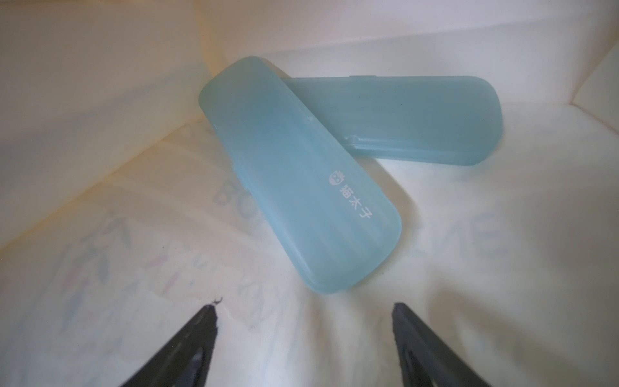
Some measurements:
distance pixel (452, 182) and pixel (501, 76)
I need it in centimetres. 11 cm
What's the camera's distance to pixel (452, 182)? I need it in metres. 0.18 m
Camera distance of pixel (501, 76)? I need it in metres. 0.20 m
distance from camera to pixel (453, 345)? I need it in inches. 6 in
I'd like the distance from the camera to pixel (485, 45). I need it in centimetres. 21 cm
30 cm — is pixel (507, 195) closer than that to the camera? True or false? true
